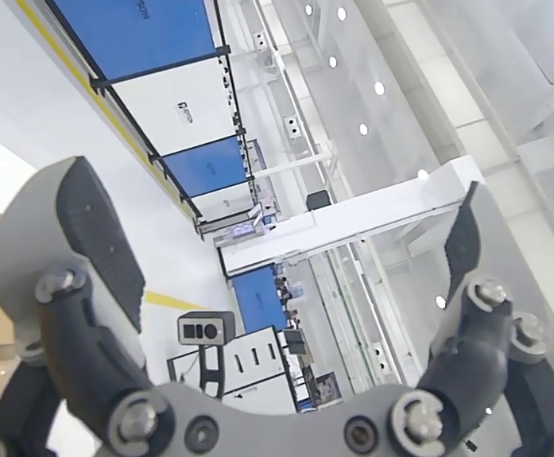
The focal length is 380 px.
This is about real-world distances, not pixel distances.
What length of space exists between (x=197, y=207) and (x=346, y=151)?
132.14 inches

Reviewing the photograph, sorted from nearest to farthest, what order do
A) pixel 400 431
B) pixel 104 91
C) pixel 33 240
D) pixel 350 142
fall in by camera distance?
pixel 400 431, pixel 33 240, pixel 104 91, pixel 350 142

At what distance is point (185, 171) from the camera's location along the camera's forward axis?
475.0cm

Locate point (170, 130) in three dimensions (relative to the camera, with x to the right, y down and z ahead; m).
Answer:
(-1.102, -1.012, 3.847)

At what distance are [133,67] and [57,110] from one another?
2.878 ft

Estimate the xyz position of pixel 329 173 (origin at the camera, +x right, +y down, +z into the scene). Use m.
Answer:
(1.097, -1.139, 7.790)

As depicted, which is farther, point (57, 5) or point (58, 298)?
point (57, 5)

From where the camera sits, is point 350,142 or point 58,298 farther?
point 350,142

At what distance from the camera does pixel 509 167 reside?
6110mm

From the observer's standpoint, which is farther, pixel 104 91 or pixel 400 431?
pixel 104 91

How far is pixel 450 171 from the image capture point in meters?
6.547

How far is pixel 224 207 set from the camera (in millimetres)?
6190

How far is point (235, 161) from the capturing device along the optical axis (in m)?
4.884

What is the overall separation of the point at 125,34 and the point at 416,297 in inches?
275.66

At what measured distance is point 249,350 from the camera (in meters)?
3.173

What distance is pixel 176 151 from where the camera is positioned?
13.952ft

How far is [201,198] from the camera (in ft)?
18.405

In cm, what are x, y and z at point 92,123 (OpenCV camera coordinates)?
(-140.0, -79.0, 278.8)

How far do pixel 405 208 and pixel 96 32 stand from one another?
5.532 m

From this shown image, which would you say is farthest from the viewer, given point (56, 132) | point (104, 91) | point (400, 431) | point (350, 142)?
point (350, 142)

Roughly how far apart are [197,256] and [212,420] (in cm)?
561.3

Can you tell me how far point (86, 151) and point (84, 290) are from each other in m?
2.865

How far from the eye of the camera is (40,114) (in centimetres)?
205.1
